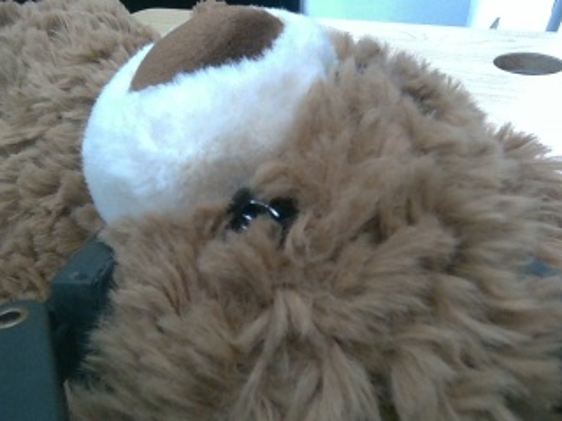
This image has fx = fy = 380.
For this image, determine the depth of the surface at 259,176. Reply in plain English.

The surface at 259,176 sits 2.7 in from the camera.

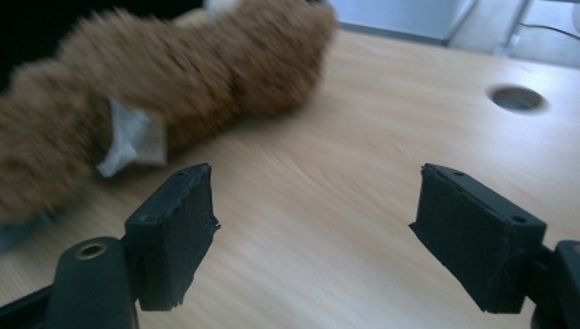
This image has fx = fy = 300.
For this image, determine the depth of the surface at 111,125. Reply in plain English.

The surface at 111,125 sits 9.2 in from the camera.

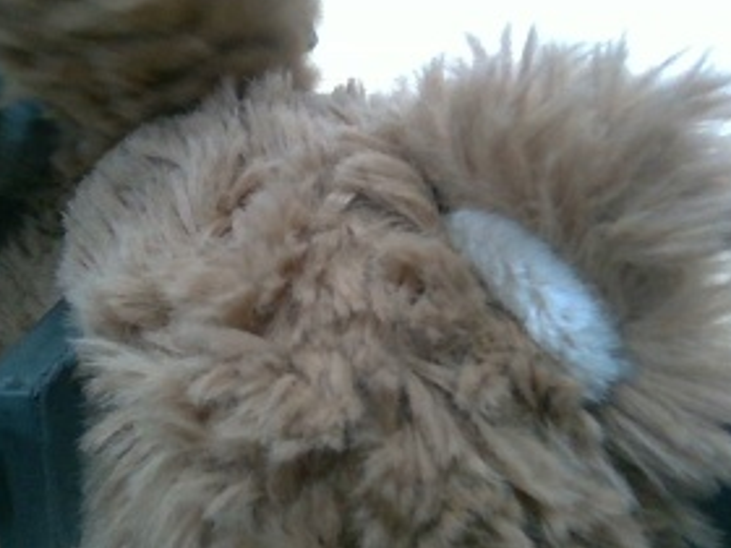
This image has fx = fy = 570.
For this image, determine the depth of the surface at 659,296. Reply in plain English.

The surface at 659,296 sits 2.6 in from the camera.

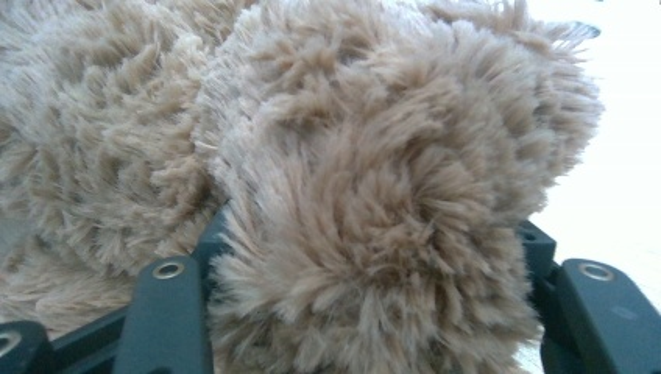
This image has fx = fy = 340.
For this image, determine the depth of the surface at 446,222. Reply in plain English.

The surface at 446,222 sits 2.6 in from the camera.

